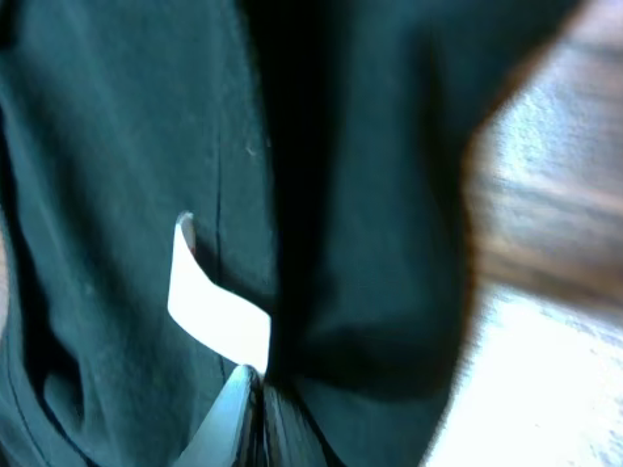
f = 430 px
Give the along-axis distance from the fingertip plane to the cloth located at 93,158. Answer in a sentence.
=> The along-axis distance from the fingertips to the cloth located at 93,158 works out to 10.3 cm.
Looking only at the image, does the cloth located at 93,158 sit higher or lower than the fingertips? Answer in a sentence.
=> In the image, the cloth located at 93,158 appears higher than the fingertips.
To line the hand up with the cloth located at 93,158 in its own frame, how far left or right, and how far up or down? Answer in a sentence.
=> Aligning the claw with the cloth located at 93,158 in gripper coordinates takes 7.0 cm to the left and 2.6 cm up.
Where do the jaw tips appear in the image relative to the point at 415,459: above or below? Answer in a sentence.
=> In the image, the jaw tips are above the point at 415,459.
